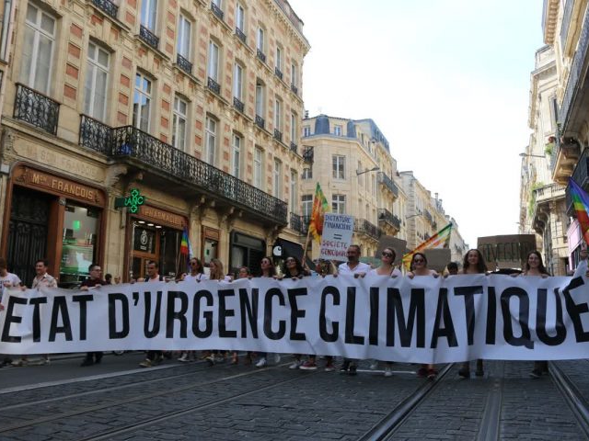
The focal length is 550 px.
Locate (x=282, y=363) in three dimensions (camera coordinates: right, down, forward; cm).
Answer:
(-21, 243, 935)

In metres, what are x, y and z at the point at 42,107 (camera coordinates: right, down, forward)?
(-6.57, -2.97, 14.53)

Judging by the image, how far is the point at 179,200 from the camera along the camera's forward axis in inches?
783

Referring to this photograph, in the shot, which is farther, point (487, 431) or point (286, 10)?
point (286, 10)

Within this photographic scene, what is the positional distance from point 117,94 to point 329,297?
12.4m

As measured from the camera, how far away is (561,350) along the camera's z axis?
6747mm

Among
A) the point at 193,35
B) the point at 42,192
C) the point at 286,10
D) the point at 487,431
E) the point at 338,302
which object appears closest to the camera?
the point at 487,431

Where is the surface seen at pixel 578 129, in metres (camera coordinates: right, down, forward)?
(12.05, -3.88, 23.15)

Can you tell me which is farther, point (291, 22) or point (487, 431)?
point (291, 22)

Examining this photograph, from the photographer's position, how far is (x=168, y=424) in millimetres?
4635

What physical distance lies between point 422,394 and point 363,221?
132ft

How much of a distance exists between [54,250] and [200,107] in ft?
30.4

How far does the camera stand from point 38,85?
1482cm

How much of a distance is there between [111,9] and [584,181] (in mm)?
16913

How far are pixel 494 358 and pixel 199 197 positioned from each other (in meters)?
15.0

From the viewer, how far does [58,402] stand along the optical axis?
554cm

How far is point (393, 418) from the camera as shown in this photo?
4.76 metres

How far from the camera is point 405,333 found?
7354 mm

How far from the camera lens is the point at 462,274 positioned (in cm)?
762

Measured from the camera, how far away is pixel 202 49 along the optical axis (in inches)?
880

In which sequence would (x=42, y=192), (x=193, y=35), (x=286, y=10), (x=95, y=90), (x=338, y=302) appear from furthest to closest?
(x=286, y=10) → (x=193, y=35) → (x=95, y=90) → (x=42, y=192) → (x=338, y=302)

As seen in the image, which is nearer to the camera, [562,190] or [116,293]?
[116,293]

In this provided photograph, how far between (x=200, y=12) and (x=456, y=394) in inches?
790
